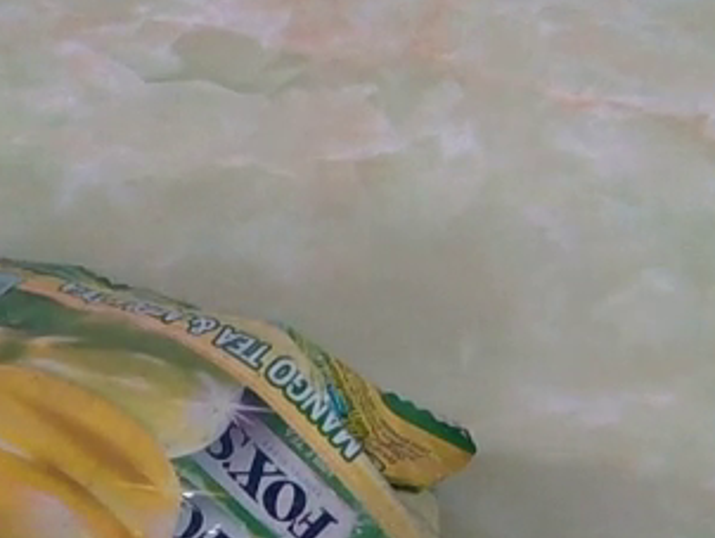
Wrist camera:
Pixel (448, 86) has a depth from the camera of twenty-six centimetres.
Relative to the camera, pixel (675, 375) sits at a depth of twenty centimetres.
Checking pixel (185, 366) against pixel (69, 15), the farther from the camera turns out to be pixel (69, 15).
